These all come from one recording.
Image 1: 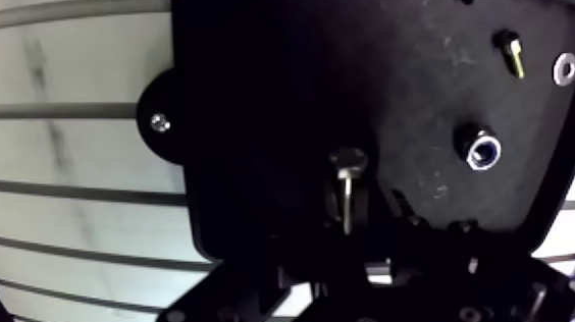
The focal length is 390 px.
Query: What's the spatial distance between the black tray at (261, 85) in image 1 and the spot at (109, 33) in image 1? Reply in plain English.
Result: The 3D distance between the black tray at (261, 85) in image 1 and the spot at (109, 33) in image 1 comes to 71 mm.
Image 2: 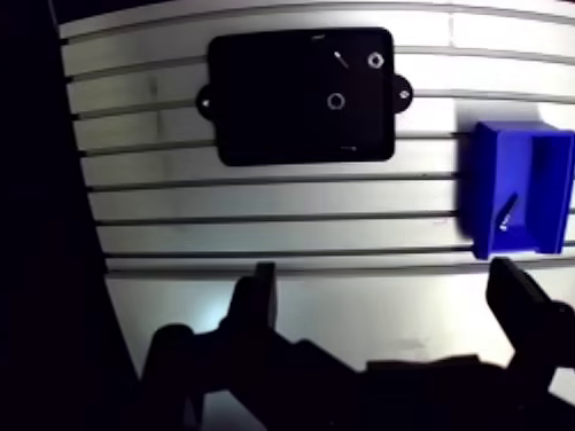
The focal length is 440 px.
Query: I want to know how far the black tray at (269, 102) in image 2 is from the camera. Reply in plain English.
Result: The black tray at (269, 102) in image 2 has a depth from the camera of 482 mm.
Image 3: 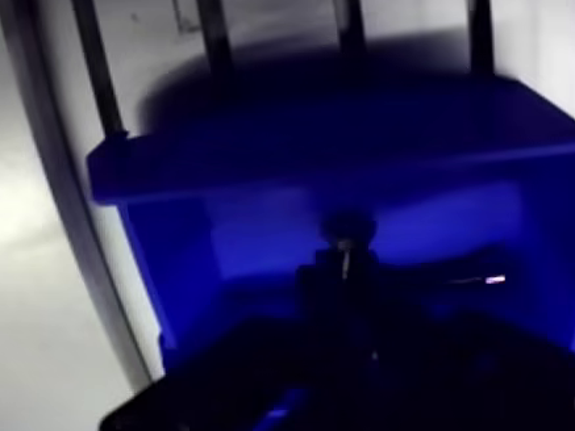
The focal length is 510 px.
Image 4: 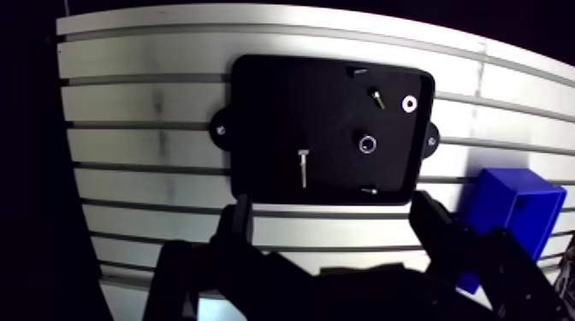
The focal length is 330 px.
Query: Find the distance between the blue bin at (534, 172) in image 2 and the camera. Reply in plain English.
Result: In camera coordinates, the blue bin at (534, 172) in image 2 has a depth of 484 mm.
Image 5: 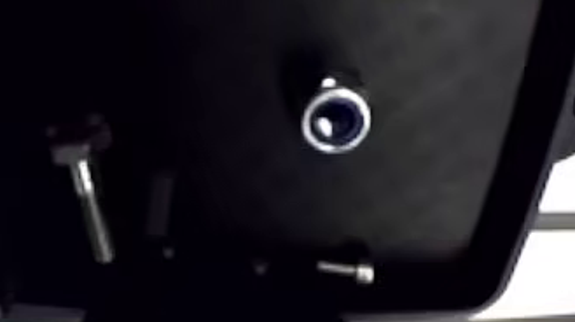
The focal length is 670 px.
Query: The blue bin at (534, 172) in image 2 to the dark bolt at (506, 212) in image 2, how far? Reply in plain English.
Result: The blue bin at (534, 172) in image 2 and the dark bolt at (506, 212) in image 2 sit about 63 mm from each other.
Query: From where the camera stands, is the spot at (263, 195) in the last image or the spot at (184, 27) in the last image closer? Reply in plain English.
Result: The nearer to the camera, of the spot at (263, 195) in the last image and the spot at (184, 27) in the last image, is the spot at (184, 27) in the last image.
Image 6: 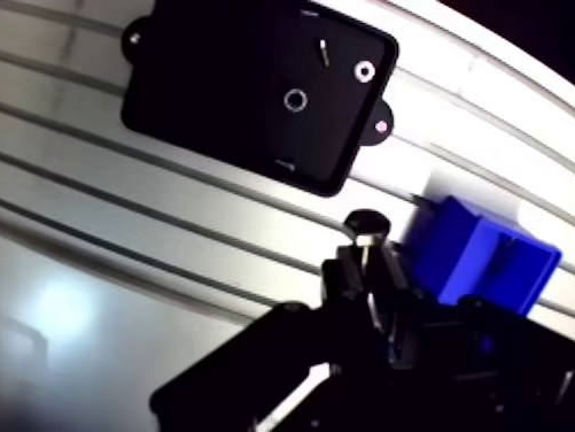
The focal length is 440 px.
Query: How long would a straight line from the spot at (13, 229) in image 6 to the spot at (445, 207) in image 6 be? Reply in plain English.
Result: The spot at (445, 207) in image 6 lies at a distance from the spot at (13, 229) in image 6 of about 435 mm.
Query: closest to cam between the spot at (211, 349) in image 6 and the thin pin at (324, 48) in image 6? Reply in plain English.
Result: Measured from the camera, the closer of the spot at (211, 349) in image 6 and the thin pin at (324, 48) in image 6 is the thin pin at (324, 48) in image 6.
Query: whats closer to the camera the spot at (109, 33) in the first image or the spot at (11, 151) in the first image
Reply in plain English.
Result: Checking the spot at (109, 33) in the first image against the spot at (11, 151) in the first image, the one with less depth is the spot at (109, 33) in the first image.
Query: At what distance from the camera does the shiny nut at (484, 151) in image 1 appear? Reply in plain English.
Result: In camera coordinates, the shiny nut at (484, 151) in image 1 has a depth of 169 mm.
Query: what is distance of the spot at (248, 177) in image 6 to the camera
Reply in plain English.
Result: Seen from the camera, the spot at (248, 177) in image 6 lies at a depth of 387 mm.
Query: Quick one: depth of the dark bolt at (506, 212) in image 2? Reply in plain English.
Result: The camera is separated from the dark bolt at (506, 212) in image 2 by 505 mm.
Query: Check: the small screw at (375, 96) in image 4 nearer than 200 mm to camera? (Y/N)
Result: N.
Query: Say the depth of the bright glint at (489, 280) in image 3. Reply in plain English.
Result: The camera sees the bright glint at (489, 280) in image 3 at a depth of 209 mm.
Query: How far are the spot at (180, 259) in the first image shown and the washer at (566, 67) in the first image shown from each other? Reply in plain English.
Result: From the spot at (180, 259) in the first image shown to the washer at (566, 67) in the first image shown it is 235 mm.
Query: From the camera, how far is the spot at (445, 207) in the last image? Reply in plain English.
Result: As far as I can tell, the spot at (445, 207) in the last image is 393 mm from the camera.
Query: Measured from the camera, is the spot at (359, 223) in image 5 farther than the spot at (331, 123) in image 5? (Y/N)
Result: Y.
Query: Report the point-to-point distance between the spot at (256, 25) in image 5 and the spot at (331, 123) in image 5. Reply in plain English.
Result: Measured in 3D, the distance from the spot at (256, 25) in image 5 to the spot at (331, 123) in image 5 is 32 mm.
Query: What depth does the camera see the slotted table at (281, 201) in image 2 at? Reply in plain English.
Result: The distance between the camera and the slotted table at (281, 201) in image 2 comes out to 533 mm.
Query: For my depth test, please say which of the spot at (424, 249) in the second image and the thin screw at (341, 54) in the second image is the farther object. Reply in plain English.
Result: Given the spot at (424, 249) in the second image and the thin screw at (341, 54) in the second image, the farther one from the lens is the spot at (424, 249) in the second image.
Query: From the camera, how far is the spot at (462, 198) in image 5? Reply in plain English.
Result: The spot at (462, 198) in image 5 appears at a camera distance of 200 mm.
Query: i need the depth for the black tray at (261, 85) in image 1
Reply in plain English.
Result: The estimated depth of the black tray at (261, 85) in image 1 from the camera is 160 mm.
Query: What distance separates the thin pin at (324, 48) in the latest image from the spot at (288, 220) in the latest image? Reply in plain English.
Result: As the crow flies, the thin pin at (324, 48) in the latest image to the spot at (288, 220) in the latest image is 156 mm.
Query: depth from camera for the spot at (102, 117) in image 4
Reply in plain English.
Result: Seen from the camera, the spot at (102, 117) in image 4 lies at a depth of 319 mm.
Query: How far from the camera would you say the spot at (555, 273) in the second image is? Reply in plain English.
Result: The distance from the camera to the spot at (555, 273) in the second image is 529 mm.
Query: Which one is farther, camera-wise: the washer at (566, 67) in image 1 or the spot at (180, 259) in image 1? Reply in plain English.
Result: Between the washer at (566, 67) in image 1 and the spot at (180, 259) in image 1, the greater distance from the camera belongs to the spot at (180, 259) in image 1.
